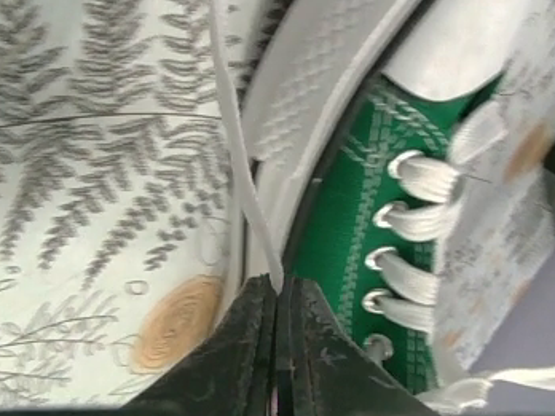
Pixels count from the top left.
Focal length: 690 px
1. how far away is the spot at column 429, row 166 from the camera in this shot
approximately 179 mm
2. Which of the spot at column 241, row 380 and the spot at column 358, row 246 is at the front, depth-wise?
the spot at column 241, row 380
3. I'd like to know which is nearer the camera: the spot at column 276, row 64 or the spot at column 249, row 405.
the spot at column 249, row 405
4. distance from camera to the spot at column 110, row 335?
approximately 202 mm
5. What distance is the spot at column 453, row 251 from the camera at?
approximately 440 mm
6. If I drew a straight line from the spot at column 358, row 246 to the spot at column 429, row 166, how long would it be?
approximately 30 mm
